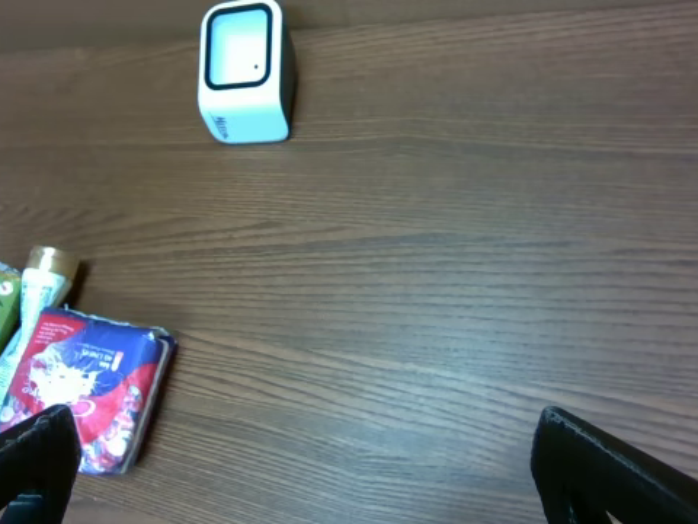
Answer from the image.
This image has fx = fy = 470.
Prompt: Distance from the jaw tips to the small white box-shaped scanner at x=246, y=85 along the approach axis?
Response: approximately 42.1 cm

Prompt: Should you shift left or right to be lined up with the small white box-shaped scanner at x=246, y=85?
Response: left

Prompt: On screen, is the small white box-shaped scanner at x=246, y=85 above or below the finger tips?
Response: above

